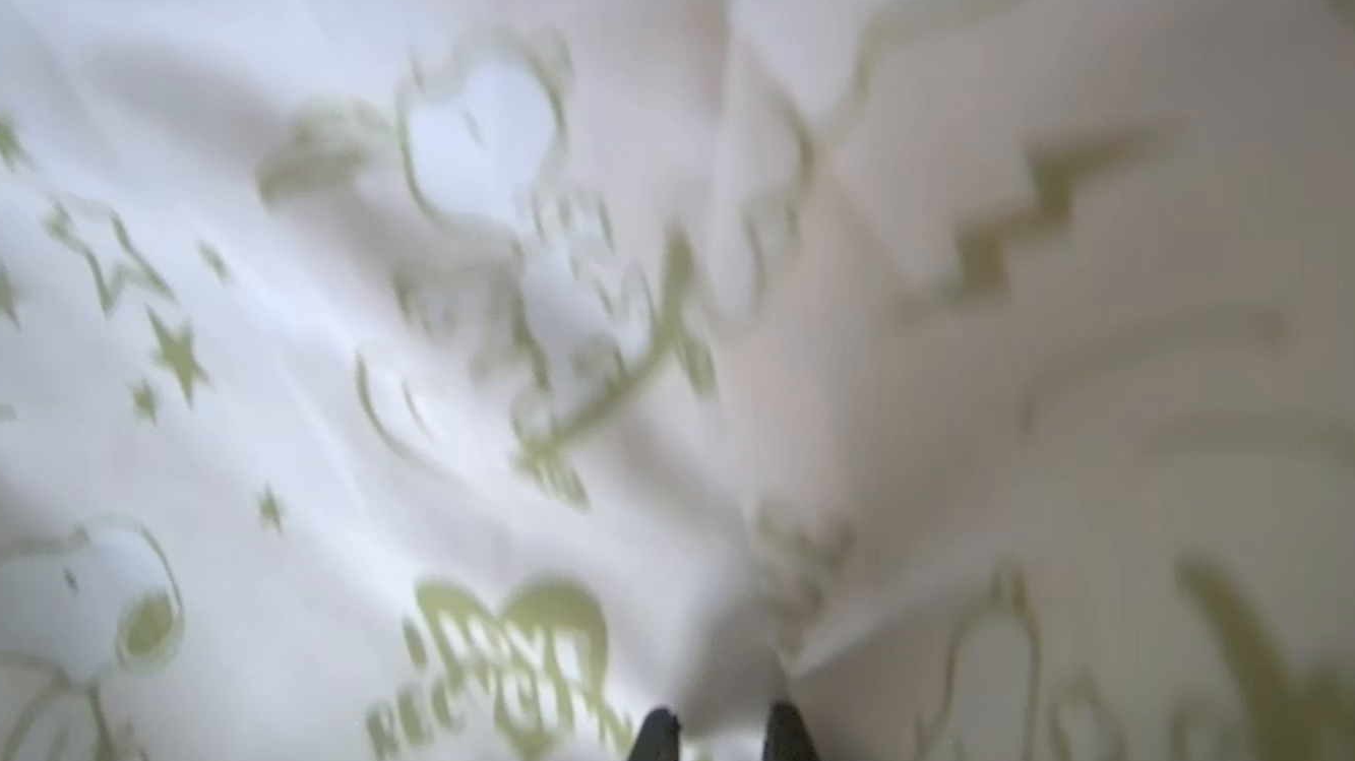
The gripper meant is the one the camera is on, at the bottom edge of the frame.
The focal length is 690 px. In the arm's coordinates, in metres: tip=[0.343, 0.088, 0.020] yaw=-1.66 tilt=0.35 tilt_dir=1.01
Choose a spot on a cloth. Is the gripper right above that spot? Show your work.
Cloth: at (539, 245)
Going straight down, the gripper lands at: (718, 750)
Gap right in the image ≈ -0.024 m
Gap up in the image ≈ 0.064 m
Image right, in the arm's axes = (cos(yaw), sin(yaw)) = (cos(-1.66), sin(-1.66)) = (-0.089, -0.996)
Image up, in the arm's axes = (-sin(yaw), cos(yaw)) = (0.996, -0.089)
Move = gap right * image right + gap up * image up = -0.024 * (-0.089, -0.996) + 0.064 * (0.996, -0.089) = (0.066, 0.018) m
Goal = tip + move = (0.343, 0.088) + (0.066, 0.018) = (0.409, 0.106) m
Length of the move = sqrt(0.066^2 + 0.018^2) = 0.068 m
Lined up (within 0.02 m)? 0.068 >= 0.02, so no
